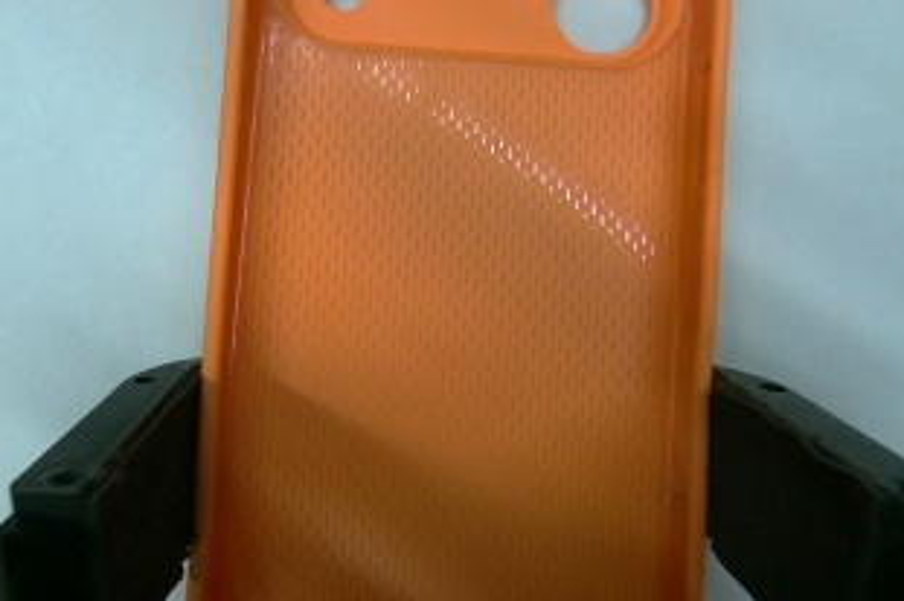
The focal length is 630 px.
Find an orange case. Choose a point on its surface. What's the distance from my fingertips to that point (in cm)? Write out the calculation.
Where the fingertips would meet: at (433, 396), depth ≈ 11.2 cm
Orange case: at (457, 352), depth ≈ 8.9 cm
Ahead = object depth − fingertip depth = 8.9 − 11.2 = -2.3 cm
Right of the fingertips ≈ 0.2 cm
Down from the fingertips ≈ -0.8 cm
Straight-line distance = √(ahead² + right² + down²) = √((-2.3)² + 0.2² + (-0.8)²) = 2.4 cm
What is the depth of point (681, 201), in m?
0.09
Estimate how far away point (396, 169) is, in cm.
9.1
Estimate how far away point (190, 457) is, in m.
0.08
